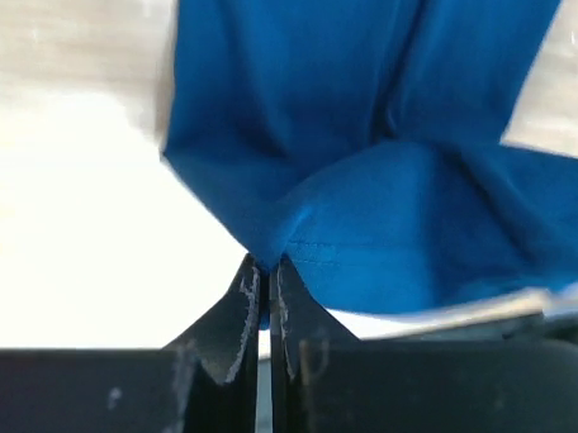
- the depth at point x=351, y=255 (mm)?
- 168mm
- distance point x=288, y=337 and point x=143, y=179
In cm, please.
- 16.6cm
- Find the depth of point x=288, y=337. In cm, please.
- 8.6cm
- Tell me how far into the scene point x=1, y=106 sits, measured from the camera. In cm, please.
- 19.2cm
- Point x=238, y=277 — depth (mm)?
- 124mm
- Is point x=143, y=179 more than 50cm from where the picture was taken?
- no
